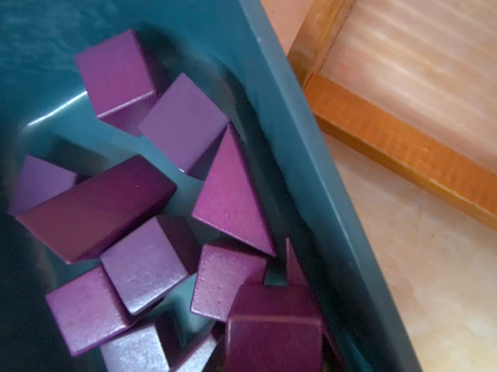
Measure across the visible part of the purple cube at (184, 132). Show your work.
Real size ≈ 3.0 cm
Opposite edges: (164, 154), (213, 103)
Apparent size = √((213 - 164)² + (154 - 103)²) = 71 px
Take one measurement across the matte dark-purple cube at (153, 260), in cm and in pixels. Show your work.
Real size ≈ 2.9 cm
Opposite edges: (133, 230), (172, 288)
Apparent size = √((172 - 133)² + (288 - 230)²) = 70 px
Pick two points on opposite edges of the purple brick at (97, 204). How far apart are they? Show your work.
Real size ≈ 3.0 cm
Opposite edges: (85, 181), (116, 241)
Apparent size = √((116 - 85)² + (241 - 181)²) = 68 px
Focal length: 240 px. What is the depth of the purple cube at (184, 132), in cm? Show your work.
Depth = focal length × real size / apparent size = 240 × 3.0 / 71 = 10.1 cm
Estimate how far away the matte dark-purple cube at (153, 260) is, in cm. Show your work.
Depth = focal length × real size / apparent size = 240 × 2.9 / 70 = 9.9 cm
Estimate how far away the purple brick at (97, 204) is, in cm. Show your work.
Depth = focal length × real size / apparent size = 240 × 3.0 / 68 = 10.6 cm
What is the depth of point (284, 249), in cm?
13.4
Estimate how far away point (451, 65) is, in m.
0.134
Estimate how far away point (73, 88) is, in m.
0.135
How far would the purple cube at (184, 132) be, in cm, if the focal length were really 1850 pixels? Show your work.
Depth = focal length × real size / apparent size = 1850 × 3.0 / 71 = 78.2 cm
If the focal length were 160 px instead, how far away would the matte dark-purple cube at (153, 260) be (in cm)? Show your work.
Depth = focal length × real size / apparent size = 160 × 2.9 / 70 = 6.6 cm
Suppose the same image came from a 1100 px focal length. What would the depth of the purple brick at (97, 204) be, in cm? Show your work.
Depth = focal length × real size / apparent size = 1100 × 3.0 / 68 = 48.5 cm
